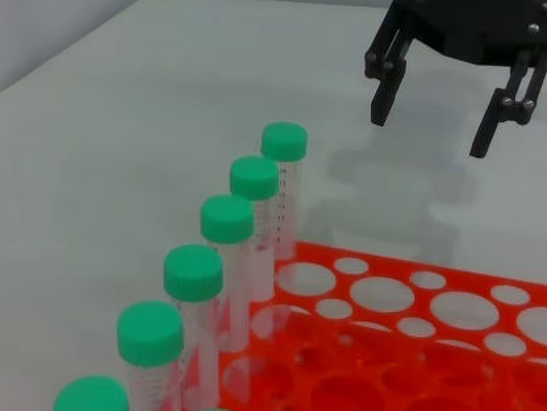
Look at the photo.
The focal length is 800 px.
Which is closer to where the photo was taken from, the spot at column 47, row 30 or the spot at column 417, row 356?
The spot at column 417, row 356 sits closer.
Which of the spot at column 359, row 372 and the spot at column 74, row 17 is the camera farther from?
That would be the spot at column 74, row 17.
Please tell me the depth of the spot at column 442, row 302 as seen from the camera. I need it in centimetres.
Maybe 44.9cm.
If you measured from the camera, would the spot at column 272, row 34 or the spot at column 122, row 96 be closer?
The spot at column 122, row 96 sits closer.
